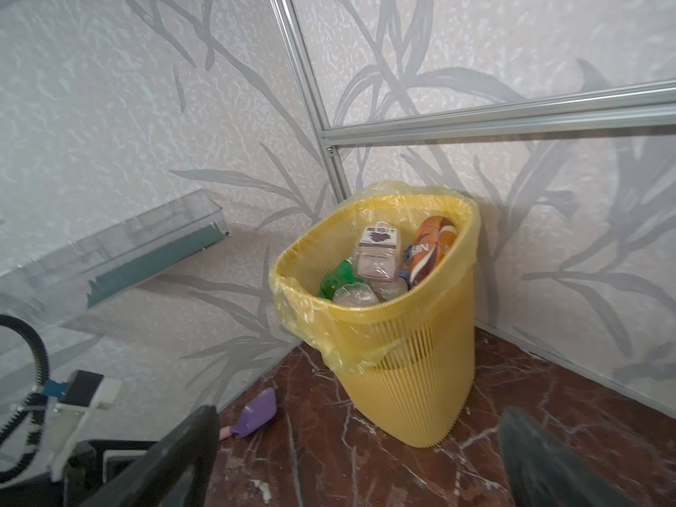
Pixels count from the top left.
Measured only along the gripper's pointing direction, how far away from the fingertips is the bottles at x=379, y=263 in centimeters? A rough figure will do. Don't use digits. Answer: Twenty-eight centimetres.
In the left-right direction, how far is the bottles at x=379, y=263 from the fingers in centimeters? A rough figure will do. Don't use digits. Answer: Right four centimetres.
